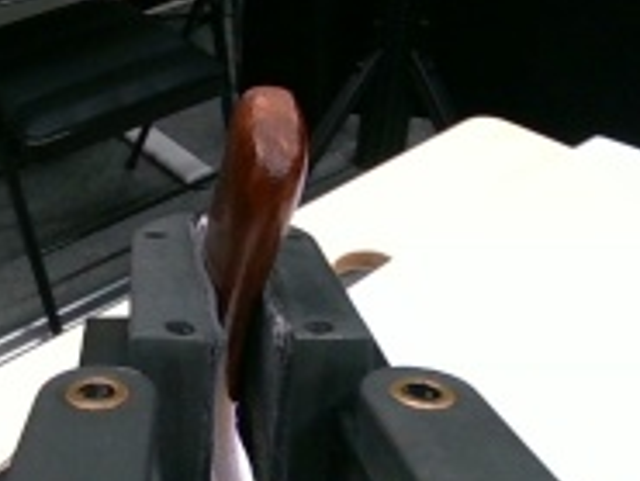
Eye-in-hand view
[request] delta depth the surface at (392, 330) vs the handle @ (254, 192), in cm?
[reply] 37 cm.
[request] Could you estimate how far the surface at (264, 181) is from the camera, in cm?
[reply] 9 cm.
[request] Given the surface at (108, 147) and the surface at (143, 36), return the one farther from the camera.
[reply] The surface at (108, 147).
